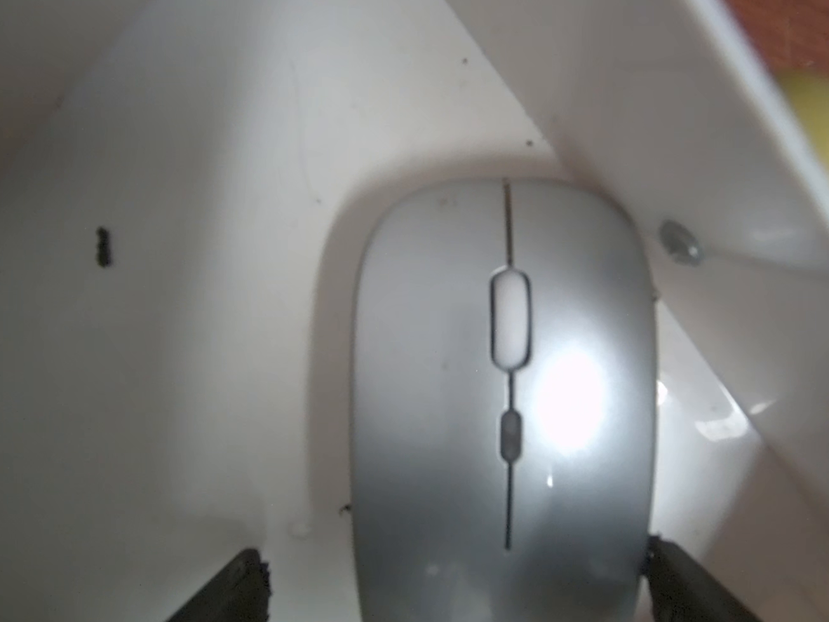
TCP to the silver mouse at (504, 425), side/vertical/depth components?
Answer: 9 millimeters to the right; 30 millimeters up; 6 millimeters forward
